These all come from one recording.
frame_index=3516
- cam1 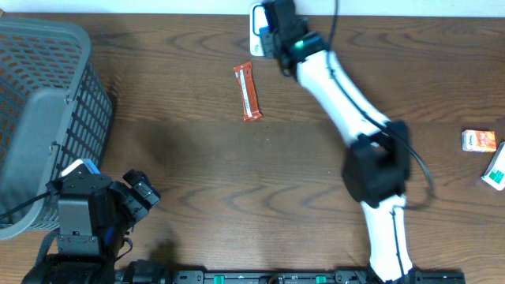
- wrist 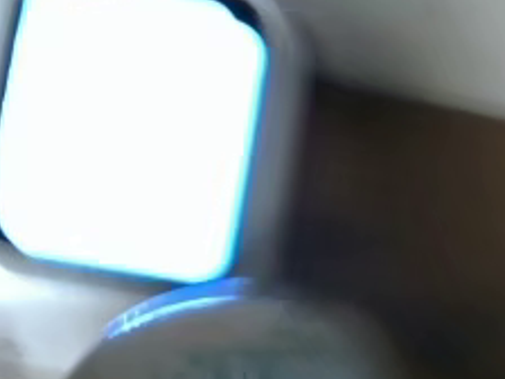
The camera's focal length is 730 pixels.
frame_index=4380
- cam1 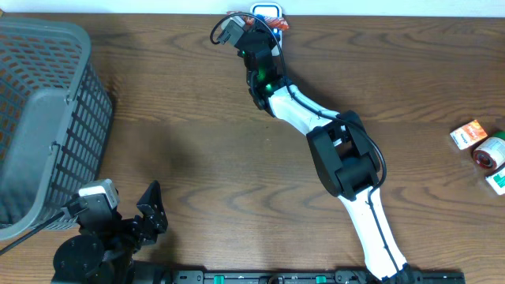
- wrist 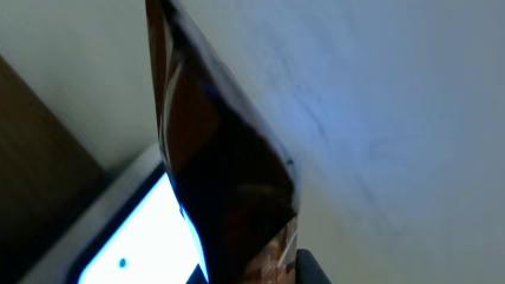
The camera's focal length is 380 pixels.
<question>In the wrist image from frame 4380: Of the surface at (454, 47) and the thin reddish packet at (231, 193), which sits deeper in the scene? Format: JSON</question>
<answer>{"value": "surface at (454, 47)"}</answer>
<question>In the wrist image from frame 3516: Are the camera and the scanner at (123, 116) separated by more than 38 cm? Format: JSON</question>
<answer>{"value": false}</answer>
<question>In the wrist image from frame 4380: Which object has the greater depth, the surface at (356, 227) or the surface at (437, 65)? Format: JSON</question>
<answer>{"value": "surface at (356, 227)"}</answer>
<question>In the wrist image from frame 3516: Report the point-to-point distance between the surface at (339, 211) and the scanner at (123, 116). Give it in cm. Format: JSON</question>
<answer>{"value_cm": 11.6}</answer>
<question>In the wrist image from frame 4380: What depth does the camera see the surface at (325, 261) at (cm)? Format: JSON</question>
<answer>{"value_cm": 27.0}</answer>
